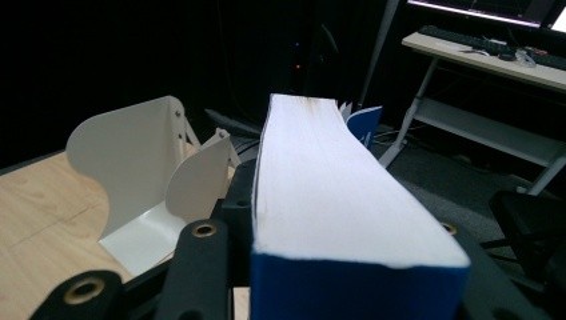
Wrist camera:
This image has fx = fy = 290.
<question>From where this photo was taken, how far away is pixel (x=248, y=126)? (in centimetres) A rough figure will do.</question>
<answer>Roughly 179 centimetres</answer>
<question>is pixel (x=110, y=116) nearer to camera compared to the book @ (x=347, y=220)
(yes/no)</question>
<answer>No</answer>
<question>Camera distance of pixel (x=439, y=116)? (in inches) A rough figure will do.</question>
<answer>Roughly 67 inches</answer>
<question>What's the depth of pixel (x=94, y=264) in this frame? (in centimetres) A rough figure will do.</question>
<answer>Roughly 36 centimetres</answer>
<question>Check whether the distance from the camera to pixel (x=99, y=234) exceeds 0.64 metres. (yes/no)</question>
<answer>No</answer>
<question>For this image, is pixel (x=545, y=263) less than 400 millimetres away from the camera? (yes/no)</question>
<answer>No</answer>
